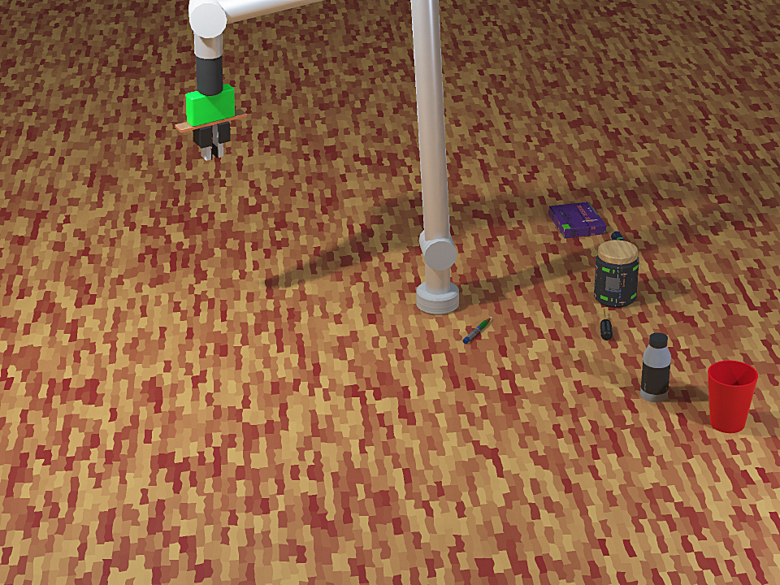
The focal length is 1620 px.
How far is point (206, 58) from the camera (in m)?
2.678
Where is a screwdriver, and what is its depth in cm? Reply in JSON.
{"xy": [606, 328], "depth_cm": 288.9}
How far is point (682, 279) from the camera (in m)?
3.086
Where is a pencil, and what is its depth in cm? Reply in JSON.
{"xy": [476, 331], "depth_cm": 290.8}
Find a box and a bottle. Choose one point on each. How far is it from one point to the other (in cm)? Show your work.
Box: at (577, 219), depth ~ 326.3 cm
Bottle: at (656, 369), depth ~ 268.3 cm
Difference across the image ~ 28.1 cm
Depth difference = 326.3 - 268.3 = 58.0 cm
Distance = sqrt(difference across the image**2 + depth difference**2) = sqrt(28.1**2 + 58.0**2) = 64.4 cm
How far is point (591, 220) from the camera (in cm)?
325.9
